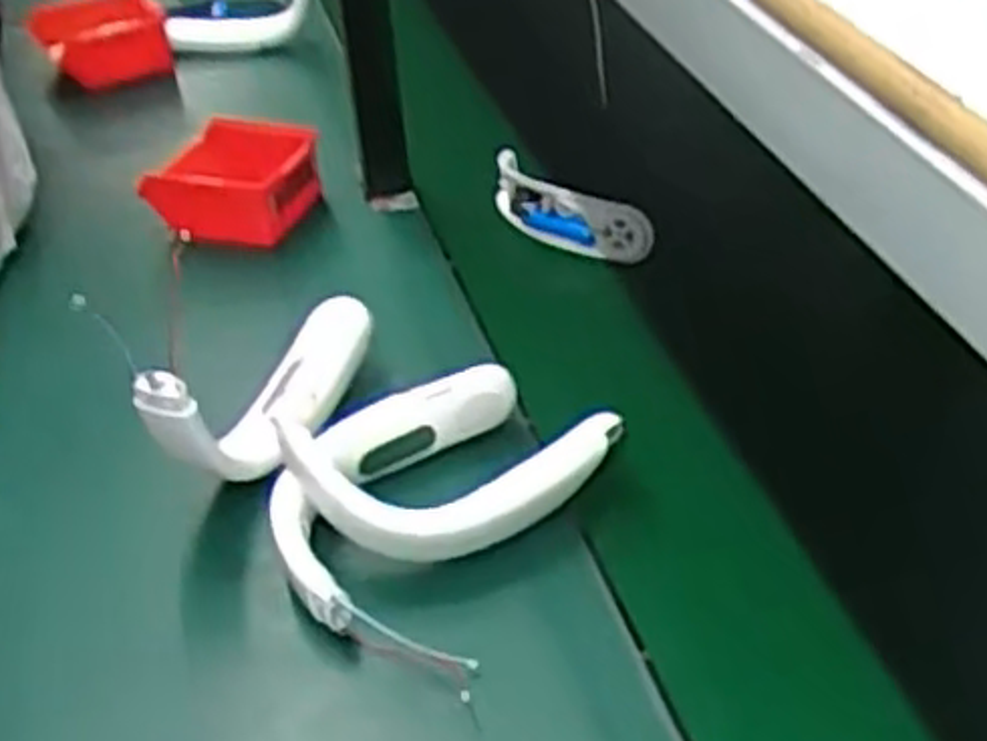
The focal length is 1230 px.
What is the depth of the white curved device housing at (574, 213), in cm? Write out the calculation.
Endpoints: (498, 180), (650, 253)
True size ~ 15.5 cm
Size in the image = sqrt((650 - 498)**2 + (253 - 180)**2) = 169 px
Depth = focal length * true size / size in the image = 1230 * 15.5 / 169 = 112.8 cm
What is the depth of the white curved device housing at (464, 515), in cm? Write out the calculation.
Endpoints: (279, 441), (622, 435)
True size ~ 22.2 cm
Size in the image = sqrt((622 - 279)**2 + (441 - 435)**2) = 343 px
Depth = focal length * true size / size in the image = 1230 * 22.2 / 343 = 79.6 cm
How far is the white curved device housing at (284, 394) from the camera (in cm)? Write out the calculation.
Endpoints: (135, 409), (372, 316)
True size ~ 17.5 cm
Size in the image = sqrt((372 - 135)**2 + (409 - 316)**2) = 255 px
Depth = focal length * true size / size in the image = 1230 * 17.5 / 255 = 84.4 cm
